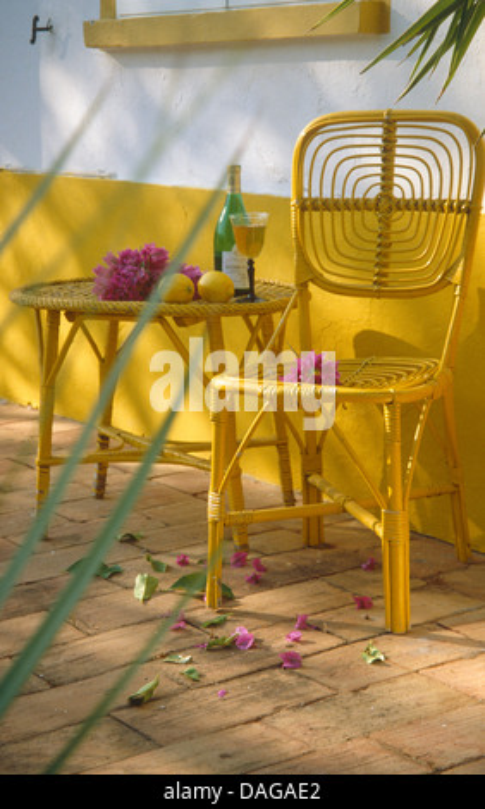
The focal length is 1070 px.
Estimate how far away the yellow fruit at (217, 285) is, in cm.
251.8
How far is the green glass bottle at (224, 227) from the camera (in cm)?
268.4
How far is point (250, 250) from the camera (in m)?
2.551
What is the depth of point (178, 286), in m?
2.502
